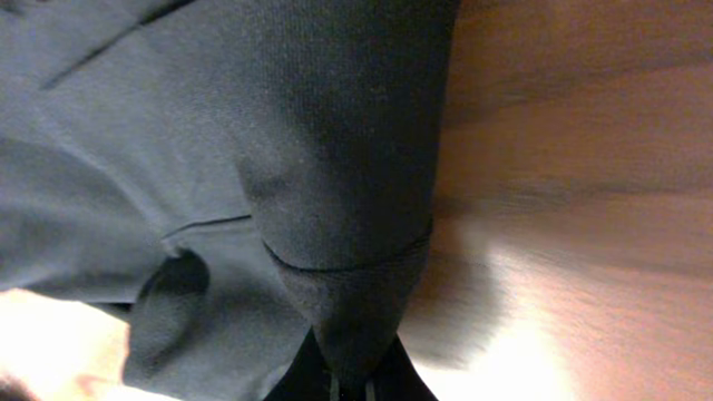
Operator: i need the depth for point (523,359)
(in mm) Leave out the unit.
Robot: 107
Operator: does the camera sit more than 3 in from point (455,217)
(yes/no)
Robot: Yes.
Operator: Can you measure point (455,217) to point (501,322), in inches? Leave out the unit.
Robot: 1.4
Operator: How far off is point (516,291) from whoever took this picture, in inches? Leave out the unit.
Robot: 3.8
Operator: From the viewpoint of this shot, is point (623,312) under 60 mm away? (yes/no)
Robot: No.
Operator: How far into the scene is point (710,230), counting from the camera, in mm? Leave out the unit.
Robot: 72
